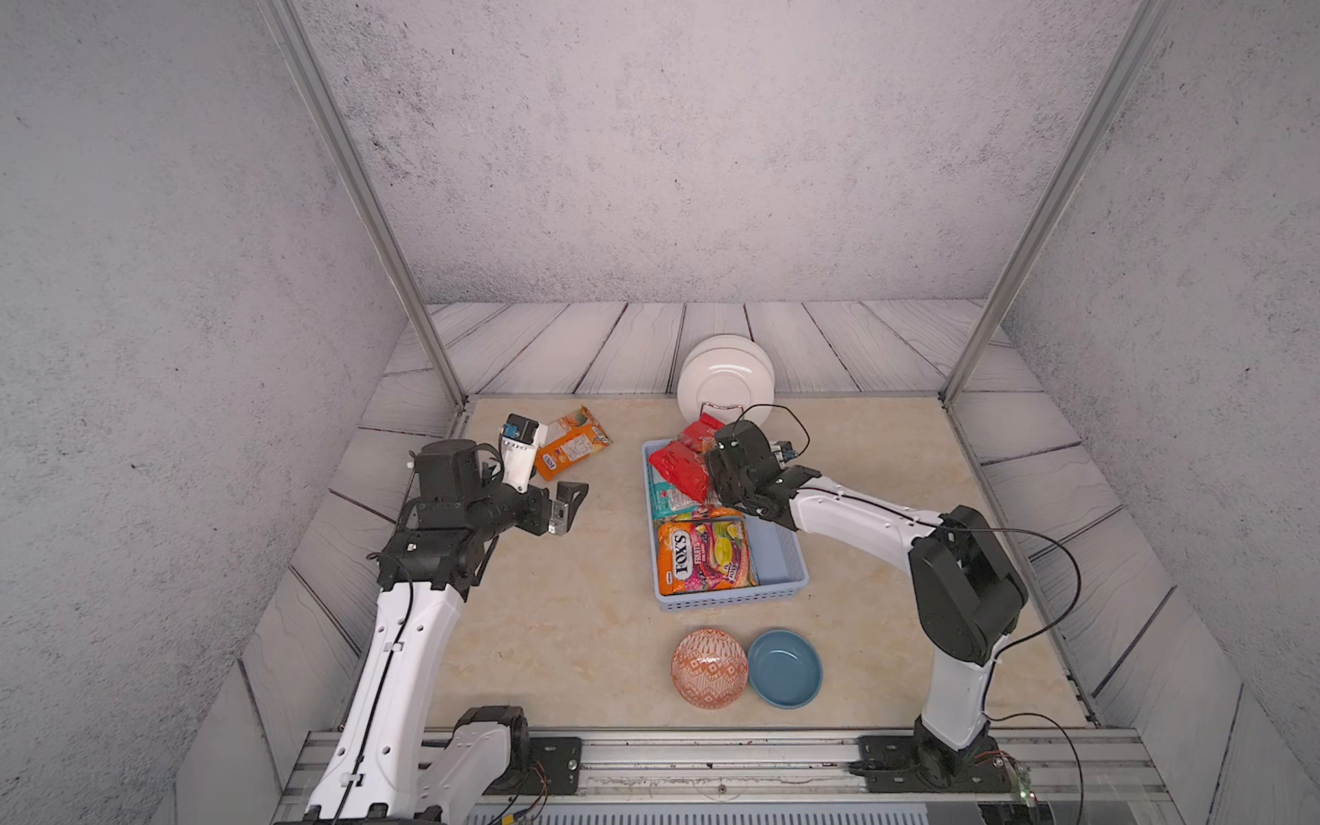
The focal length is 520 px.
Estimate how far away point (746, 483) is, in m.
0.71
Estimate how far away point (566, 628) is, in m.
0.89
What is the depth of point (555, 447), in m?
1.11
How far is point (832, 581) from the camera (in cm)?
93.7
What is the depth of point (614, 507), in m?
1.04
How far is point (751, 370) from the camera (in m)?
1.06
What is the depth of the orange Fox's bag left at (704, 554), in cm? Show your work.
Opposite edges: (658, 558), (749, 551)
Actual size ≈ 15.9 cm
Size in pixels = √((749 − 658)² + (558 − 551)²) = 91 px
Distance = focal length × actual size ÷ size in pixels = 520 × 15.9 ÷ 91 = 90.9 cm
